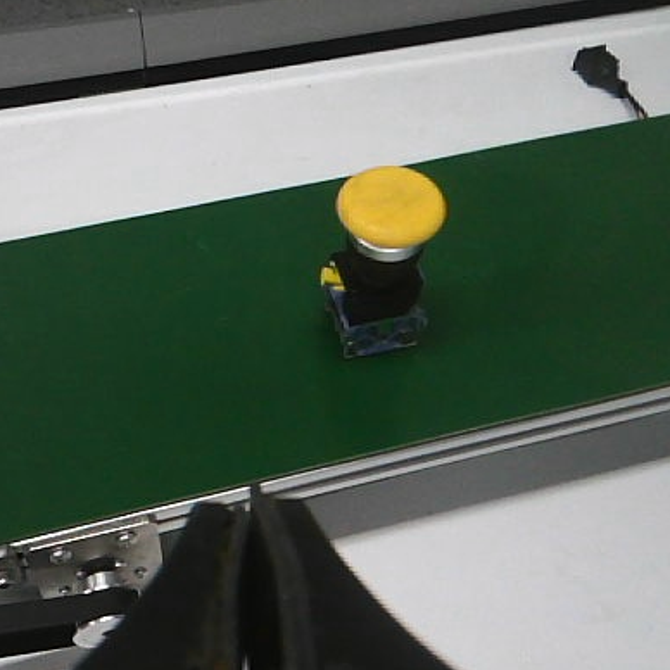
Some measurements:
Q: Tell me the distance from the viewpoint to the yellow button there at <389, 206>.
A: The yellow button there at <389, 206> has a depth from the camera of 29.5 cm.
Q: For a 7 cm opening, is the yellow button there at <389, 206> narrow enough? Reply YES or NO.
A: YES
